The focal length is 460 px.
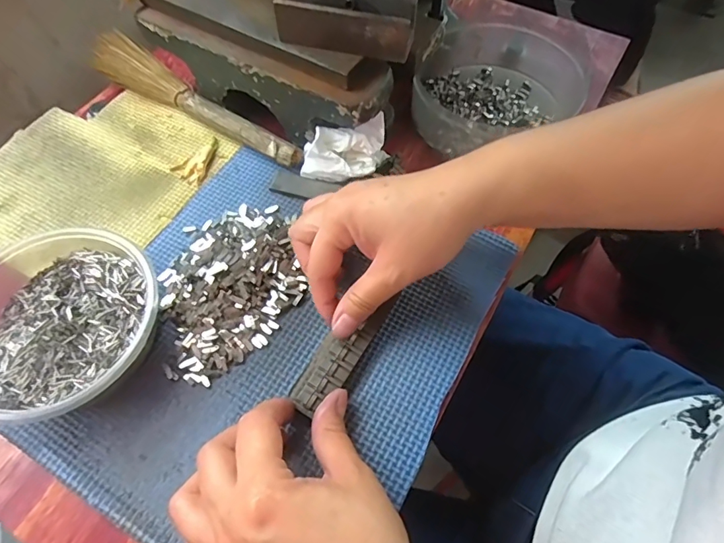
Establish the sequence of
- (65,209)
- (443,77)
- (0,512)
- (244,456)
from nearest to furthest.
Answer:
(244,456)
(0,512)
(65,209)
(443,77)

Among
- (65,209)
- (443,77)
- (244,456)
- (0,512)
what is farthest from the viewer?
(443,77)

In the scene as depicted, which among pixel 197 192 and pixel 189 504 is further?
pixel 197 192

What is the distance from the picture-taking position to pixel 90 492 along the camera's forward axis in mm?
253

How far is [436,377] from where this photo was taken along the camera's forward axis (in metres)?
0.283

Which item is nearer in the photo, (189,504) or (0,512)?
(189,504)

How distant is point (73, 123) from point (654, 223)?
455 millimetres

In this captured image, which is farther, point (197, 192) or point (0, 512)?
point (197, 192)

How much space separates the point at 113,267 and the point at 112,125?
0.587 ft

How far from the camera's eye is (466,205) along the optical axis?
242 millimetres

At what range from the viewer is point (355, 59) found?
312mm

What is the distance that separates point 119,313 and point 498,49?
1.357 feet

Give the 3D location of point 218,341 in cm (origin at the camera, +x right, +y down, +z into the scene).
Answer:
(-8.9, 4.3, 28.6)

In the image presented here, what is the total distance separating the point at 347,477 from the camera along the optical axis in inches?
8.54

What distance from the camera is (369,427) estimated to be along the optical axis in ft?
0.876

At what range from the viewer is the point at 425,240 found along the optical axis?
0.246m

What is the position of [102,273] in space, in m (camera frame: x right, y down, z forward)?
(-0.157, 0.001, 0.279)

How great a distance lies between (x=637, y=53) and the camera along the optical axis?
4.492 feet

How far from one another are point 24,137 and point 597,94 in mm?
515

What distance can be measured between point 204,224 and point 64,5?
0.355 meters

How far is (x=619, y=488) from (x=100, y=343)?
0.317 metres

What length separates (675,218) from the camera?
28.1cm

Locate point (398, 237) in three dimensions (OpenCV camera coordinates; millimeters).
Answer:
(20, -18, 246)
